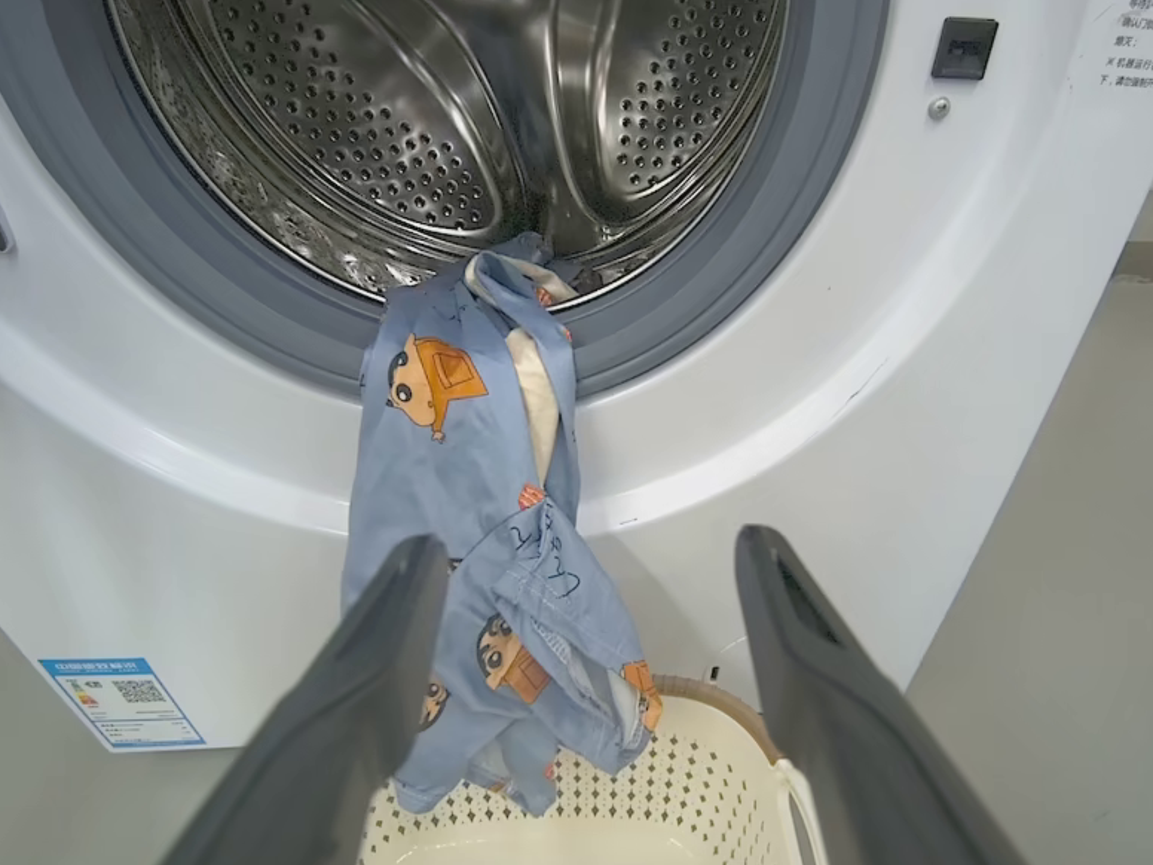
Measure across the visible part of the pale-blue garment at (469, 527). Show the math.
Real size ~ 27.4 cm
Opposite edges: (411, 288), (539, 811)
Size in the image = sqrt((539 - 411)**2 + (811 - 288)**2) = 538 px
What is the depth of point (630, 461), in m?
0.373
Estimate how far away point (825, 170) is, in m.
0.288
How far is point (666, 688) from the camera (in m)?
0.404
